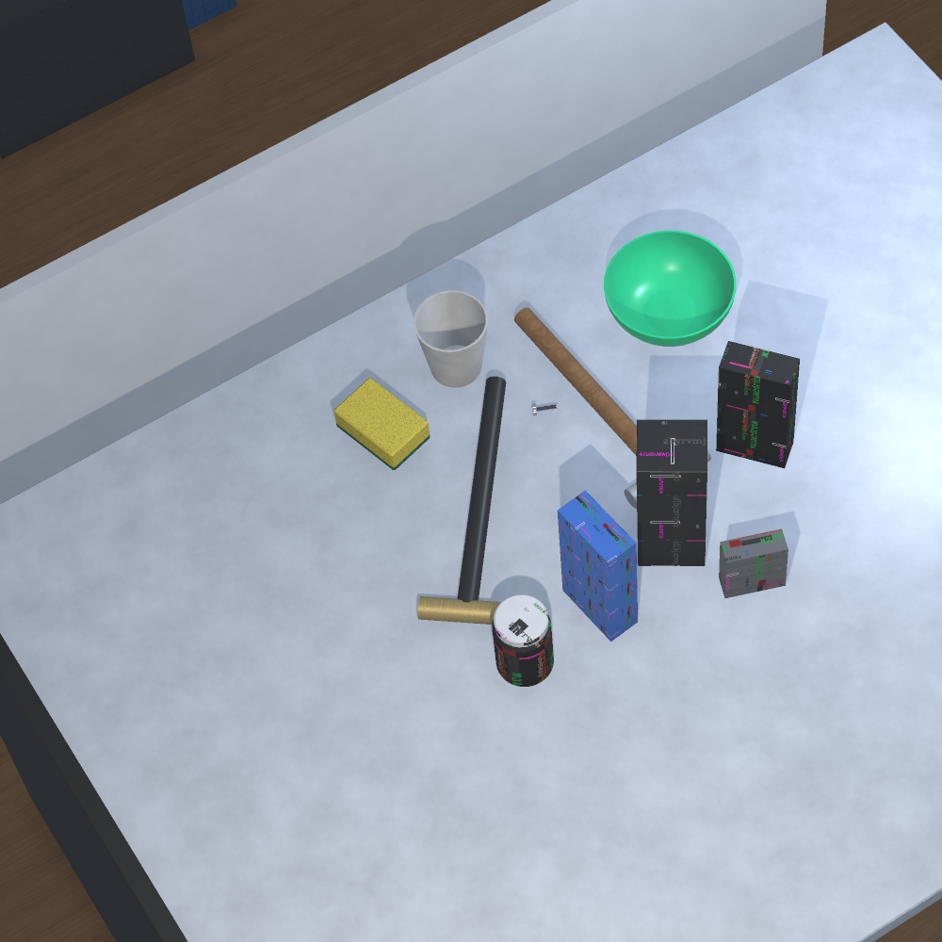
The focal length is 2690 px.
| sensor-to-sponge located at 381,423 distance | 3.23 m |
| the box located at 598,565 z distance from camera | 2.97 m |
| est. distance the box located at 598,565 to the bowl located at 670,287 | 0.51 m |
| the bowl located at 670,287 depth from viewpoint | 3.35 m |
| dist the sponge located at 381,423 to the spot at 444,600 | 0.25 m |
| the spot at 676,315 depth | 3.33 m |
